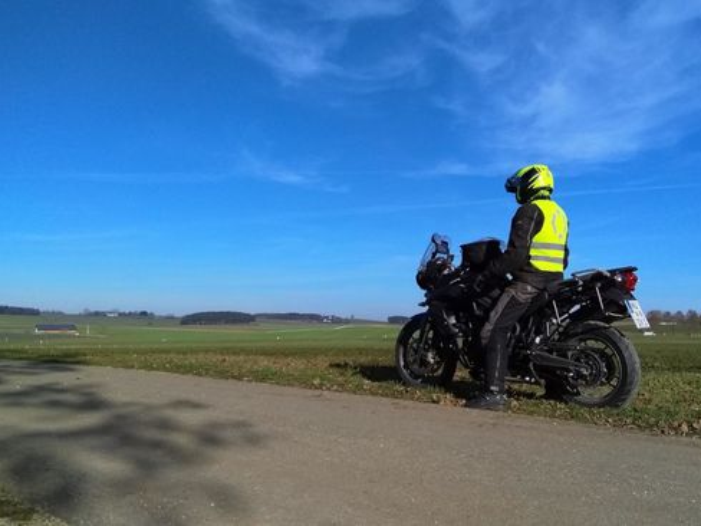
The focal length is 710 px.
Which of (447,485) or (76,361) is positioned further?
(76,361)

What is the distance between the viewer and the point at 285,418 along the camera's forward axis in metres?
6.23

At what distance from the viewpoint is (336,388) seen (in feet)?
27.9

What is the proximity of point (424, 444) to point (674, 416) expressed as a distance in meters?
2.76

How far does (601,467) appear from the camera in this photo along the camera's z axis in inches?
178

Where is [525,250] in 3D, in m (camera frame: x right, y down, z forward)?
(1.80, -0.12, 7.25)

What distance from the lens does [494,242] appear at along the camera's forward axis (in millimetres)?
8220

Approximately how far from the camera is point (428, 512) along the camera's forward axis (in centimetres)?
376

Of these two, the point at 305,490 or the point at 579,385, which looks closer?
the point at 305,490

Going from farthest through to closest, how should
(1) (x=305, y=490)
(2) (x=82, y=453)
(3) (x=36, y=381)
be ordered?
(3) (x=36, y=381)
(2) (x=82, y=453)
(1) (x=305, y=490)

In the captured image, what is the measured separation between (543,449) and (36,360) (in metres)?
12.5

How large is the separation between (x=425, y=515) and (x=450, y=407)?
3432 millimetres

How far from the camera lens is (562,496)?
12.9 feet

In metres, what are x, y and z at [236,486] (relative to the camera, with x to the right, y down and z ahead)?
(-0.67, 1.33, 4.28)

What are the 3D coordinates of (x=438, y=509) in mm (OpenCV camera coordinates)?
(475, 1324, 3797)

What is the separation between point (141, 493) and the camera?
4212 millimetres

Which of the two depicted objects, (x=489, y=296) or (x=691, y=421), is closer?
(x=691, y=421)

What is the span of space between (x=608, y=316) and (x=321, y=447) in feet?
12.3

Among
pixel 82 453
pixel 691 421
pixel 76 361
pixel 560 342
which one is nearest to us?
pixel 82 453

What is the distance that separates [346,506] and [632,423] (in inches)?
134

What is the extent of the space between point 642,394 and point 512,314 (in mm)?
2129

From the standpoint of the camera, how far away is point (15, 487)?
4.48m

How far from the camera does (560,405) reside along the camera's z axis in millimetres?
7041
